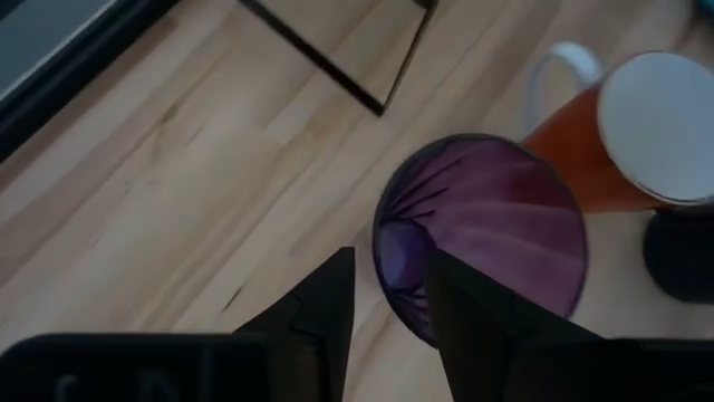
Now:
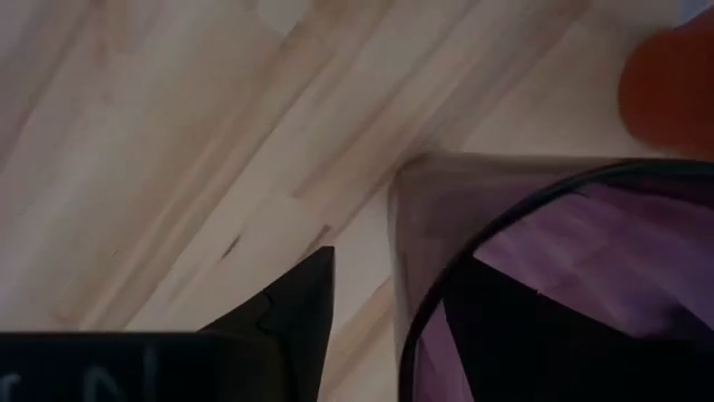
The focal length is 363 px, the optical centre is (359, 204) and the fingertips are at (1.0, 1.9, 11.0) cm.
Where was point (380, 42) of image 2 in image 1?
[348, 150]
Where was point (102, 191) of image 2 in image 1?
[136, 249]
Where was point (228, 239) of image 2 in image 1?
[232, 292]
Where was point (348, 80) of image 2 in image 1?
[326, 173]
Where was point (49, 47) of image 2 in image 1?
[121, 150]
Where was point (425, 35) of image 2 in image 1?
[377, 145]
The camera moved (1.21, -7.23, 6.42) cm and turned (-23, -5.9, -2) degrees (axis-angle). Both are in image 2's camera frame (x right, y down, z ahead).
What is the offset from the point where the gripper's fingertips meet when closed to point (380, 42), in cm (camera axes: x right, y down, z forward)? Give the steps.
Same point in image 1: (348, 150)
Lens distortion: small
With the camera's turn undone = (348, 150) rotated by (23, 5.9, 2) degrees = (392, -18)
Shift in y = -18 - 42 = -60 px
Pixels from centre = -18 - 204 = -222 px
Depth = (focal length * move down - pixels from centre * move ahead) / shift = (363 * (-7.23) - (-222) * 6.42) / (-60) = (-2624.49 - (-1425.24)) / (-60) = -1199.25 / (-60) = 20.0 cm
Right of the camera = (x - centre x) * depth / focal length = (380 - 359) * 20.0 / 363 = 1.2 cm
Down from the camera = (y - centre y) * depth / focal length = (42 - 204) * 20.0 / 363 = -8.9 cm
Offset = (right, down, depth) - fingertips = (1.2, -8.9, 20.0) - (1.0, 1.9, 11.0) = (0.2, -10.8, 9.0) cm
Would closing now pinch that exact spot? no
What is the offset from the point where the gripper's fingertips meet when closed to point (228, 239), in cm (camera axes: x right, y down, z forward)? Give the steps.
Same point in image 1: (232, 292)
Lens distortion: small
With the camera's turn undone = (232, 292) rotated by (23, 5.9, 2) degrees = (274, 140)
Shift in y = 140 - 239 = -99 px
Pixels from centre = 140 - 204 = -64 px
Depth = (focal length * move down - pixels from centre * move ahead) / shift = (363 * (-7.23) - (-64) * 6.42) / (-99) = (-2624.49 - (-410.88)) / (-99) = -2213.61 / (-99) = 22.4 cm
Right of the camera = (x - centre x) * depth / focal length = (228 - 359) * 22.4 / 363 = -8.1 cm
Down from the camera = (y - centre y) * depth / focal length = (239 - 204) * 22.4 / 363 = 2.2 cm
Offset = (right, down, depth) - fingertips = (-8.1, 2.2, 22.4) - (1.0, 1.9, 11.0) = (-9.1, 0.3, 11.4) cm
Would closing now pinch that exact spot? no
